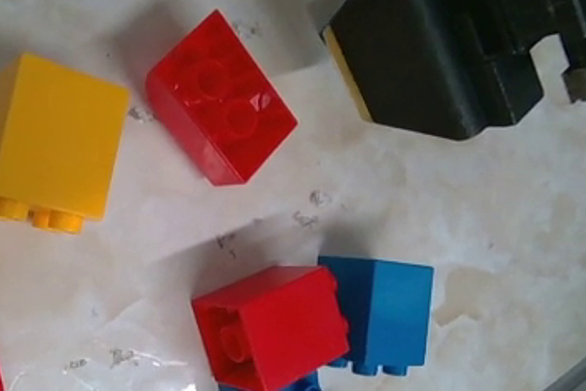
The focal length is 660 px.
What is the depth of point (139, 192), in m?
0.222
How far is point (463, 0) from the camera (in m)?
0.180
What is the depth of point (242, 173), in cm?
21.7
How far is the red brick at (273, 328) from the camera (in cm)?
23.1
